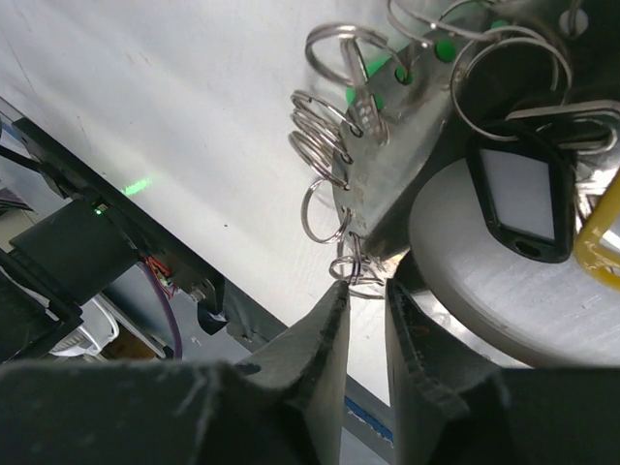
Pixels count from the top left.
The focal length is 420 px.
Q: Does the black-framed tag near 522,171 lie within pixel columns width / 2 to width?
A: Yes
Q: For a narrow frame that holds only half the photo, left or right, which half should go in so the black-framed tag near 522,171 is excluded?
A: Left
